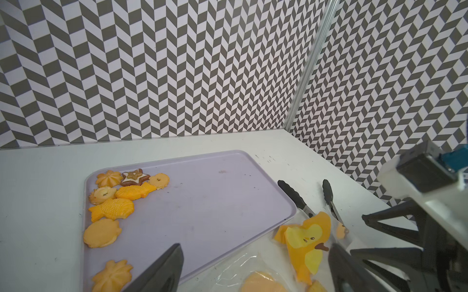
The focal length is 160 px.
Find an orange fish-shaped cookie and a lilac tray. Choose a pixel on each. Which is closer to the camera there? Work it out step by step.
Orange fish-shaped cookie: pixel (114, 209), depth ≈ 28.2 cm
Lilac tray: pixel (221, 203), depth ≈ 36.8 cm
Compare the depths: 28.2 < 36.8
Answer: orange fish-shaped cookie
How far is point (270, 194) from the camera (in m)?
0.436
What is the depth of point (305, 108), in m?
0.816
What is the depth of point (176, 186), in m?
0.373
